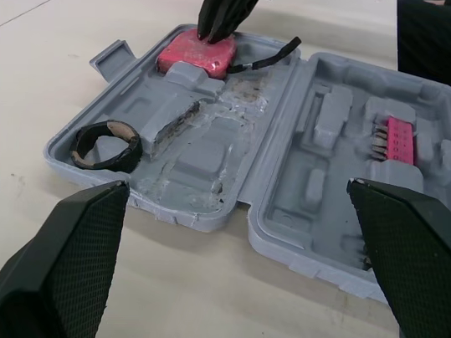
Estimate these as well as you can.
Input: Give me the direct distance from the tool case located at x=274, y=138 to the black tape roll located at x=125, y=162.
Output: about 3.8 inches
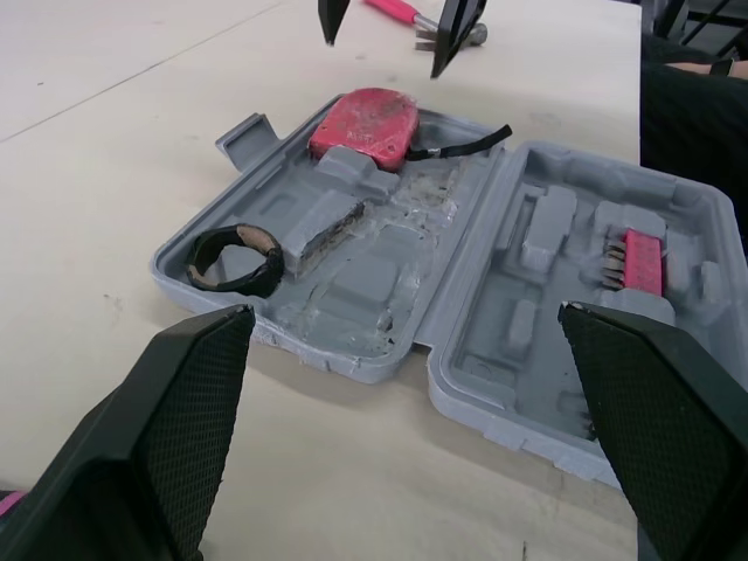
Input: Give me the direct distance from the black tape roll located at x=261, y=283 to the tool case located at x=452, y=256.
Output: about 3.5 inches
